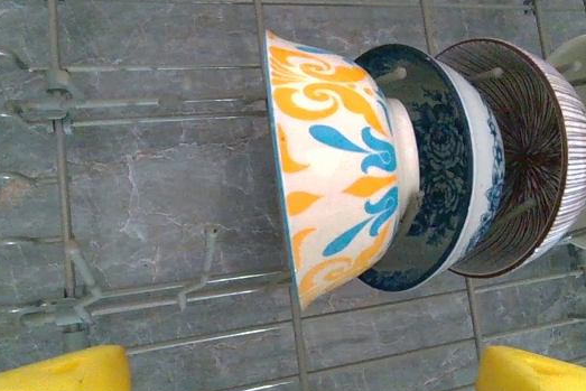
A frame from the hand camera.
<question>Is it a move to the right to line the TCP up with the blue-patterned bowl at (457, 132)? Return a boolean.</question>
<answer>true</answer>
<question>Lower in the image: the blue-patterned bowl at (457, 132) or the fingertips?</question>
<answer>In the image, the fingertips appear lower than the blue-patterned bowl at (457, 132).</answer>
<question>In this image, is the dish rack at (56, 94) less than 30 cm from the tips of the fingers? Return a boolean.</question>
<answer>true</answer>
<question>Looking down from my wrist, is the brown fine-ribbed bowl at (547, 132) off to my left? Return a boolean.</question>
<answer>false</answer>
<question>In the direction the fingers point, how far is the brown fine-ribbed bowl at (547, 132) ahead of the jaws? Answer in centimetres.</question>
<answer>10.1 cm more.</answer>
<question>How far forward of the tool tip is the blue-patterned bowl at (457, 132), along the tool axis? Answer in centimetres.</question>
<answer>9.2 cm or so.</answer>
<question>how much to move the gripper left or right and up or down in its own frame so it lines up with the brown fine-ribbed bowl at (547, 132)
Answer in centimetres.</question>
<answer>The gripper should go 9.7 cm to the right and 2.1 cm up.</answer>
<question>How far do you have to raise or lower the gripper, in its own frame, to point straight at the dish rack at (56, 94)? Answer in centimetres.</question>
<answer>In the gripper frame, the vertical correction needed to align with the dish rack at (56, 94) is 2.3 cm up.</answer>
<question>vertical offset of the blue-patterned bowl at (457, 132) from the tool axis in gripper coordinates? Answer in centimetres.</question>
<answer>The up/down move of the end effector in its own frame that lines it up with the blue-patterned bowl at (457, 132) is 2.4 cm up.</answer>
